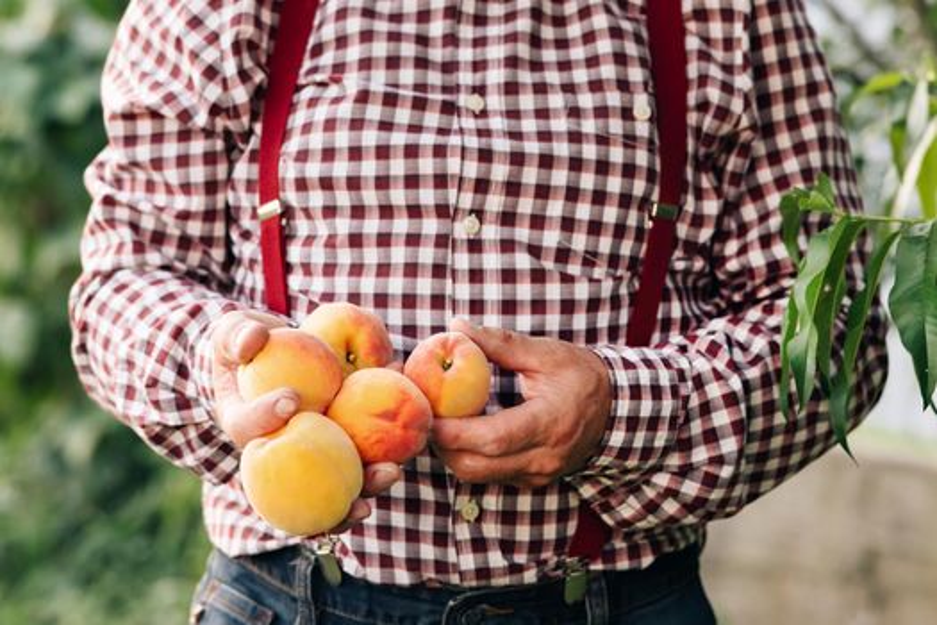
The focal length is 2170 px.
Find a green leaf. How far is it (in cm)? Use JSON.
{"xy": [855, 341], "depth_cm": 147.7}
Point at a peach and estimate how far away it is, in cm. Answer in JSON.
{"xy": [302, 475], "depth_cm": 138.2}
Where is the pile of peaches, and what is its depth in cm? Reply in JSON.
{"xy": [348, 411], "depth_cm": 142.1}
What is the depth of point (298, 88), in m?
1.692
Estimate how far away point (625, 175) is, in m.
1.671
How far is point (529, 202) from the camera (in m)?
1.659
